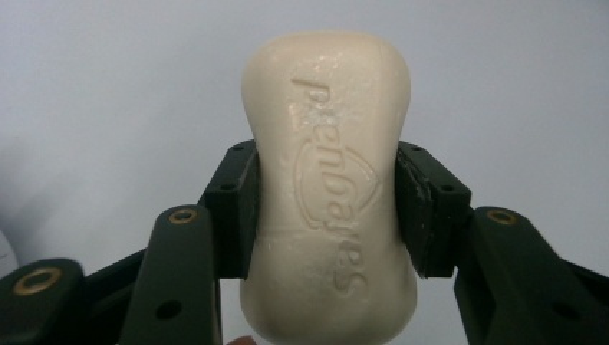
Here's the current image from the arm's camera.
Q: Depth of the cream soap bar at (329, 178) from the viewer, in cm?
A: 8.9 cm.
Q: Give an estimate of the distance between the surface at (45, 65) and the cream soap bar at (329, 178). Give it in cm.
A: 23.8 cm.
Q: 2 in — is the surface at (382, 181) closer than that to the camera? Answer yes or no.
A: No.
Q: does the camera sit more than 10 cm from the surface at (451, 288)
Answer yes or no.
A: Yes.
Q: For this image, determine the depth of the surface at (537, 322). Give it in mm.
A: 47 mm.
